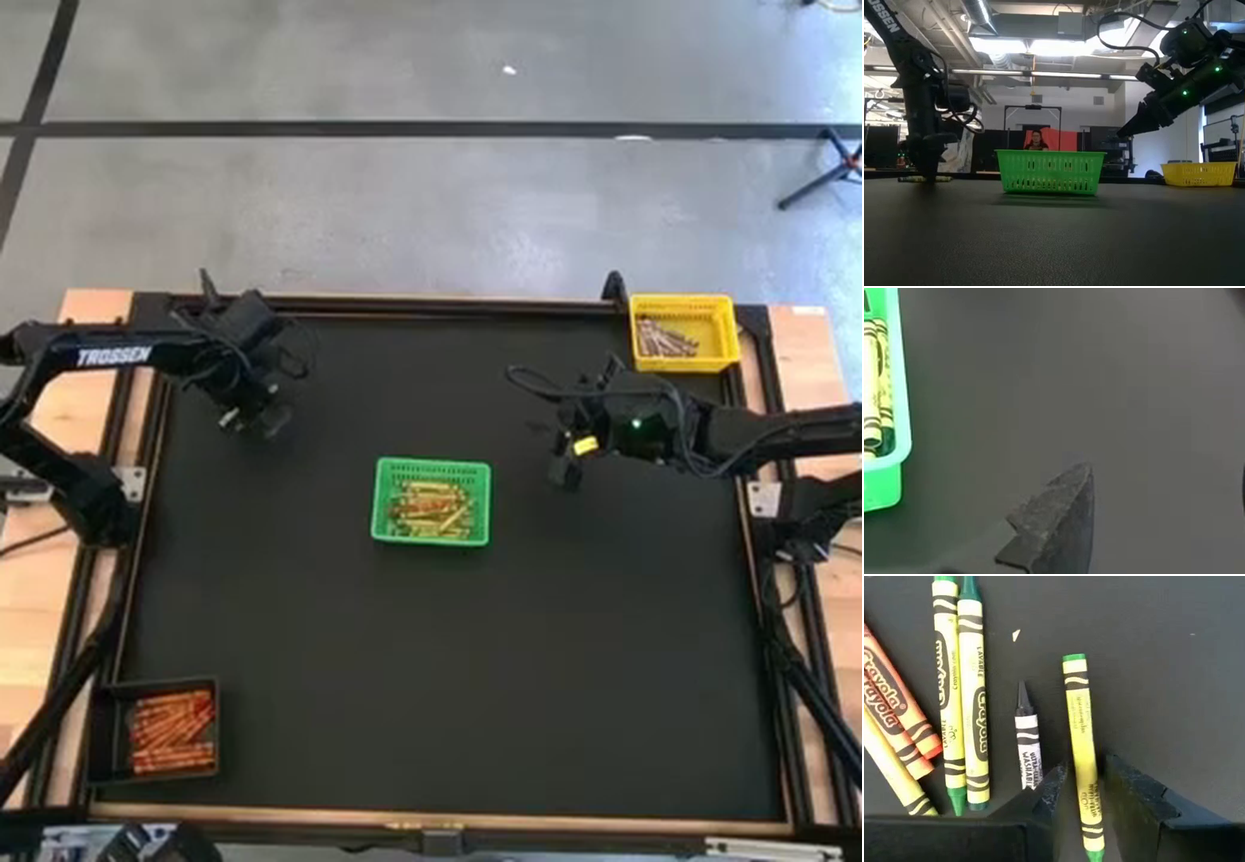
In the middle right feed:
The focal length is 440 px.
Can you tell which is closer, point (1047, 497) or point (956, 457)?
point (1047, 497)

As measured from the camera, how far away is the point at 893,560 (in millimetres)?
200

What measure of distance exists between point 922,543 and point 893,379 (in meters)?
0.07

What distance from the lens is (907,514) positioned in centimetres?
21.3

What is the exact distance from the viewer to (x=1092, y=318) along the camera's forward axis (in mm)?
303

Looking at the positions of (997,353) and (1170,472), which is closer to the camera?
(1170,472)

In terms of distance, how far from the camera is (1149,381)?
274mm

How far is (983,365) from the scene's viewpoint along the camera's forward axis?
269 mm

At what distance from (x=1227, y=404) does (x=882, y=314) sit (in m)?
0.22

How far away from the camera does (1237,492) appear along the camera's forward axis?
0.23 meters

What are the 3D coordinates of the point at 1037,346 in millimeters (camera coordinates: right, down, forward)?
(-10, -54, 282)

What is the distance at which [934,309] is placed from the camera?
293 mm

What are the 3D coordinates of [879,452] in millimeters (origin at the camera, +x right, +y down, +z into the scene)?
(-81, 9, 222)

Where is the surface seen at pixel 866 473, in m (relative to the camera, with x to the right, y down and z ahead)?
(-0.065, 0.015, 0.168)

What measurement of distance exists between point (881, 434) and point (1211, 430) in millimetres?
179

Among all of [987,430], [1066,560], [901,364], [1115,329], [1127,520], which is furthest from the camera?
[1115,329]

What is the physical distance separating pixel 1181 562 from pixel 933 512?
11.8cm

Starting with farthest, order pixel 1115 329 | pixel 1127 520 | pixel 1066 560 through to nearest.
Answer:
1. pixel 1115 329
2. pixel 1127 520
3. pixel 1066 560

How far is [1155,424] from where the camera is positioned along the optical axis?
25.4cm

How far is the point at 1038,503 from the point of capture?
0.09 meters

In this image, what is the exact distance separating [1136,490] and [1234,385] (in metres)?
0.11

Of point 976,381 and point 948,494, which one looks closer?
point 948,494

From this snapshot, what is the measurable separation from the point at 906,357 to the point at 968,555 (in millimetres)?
218
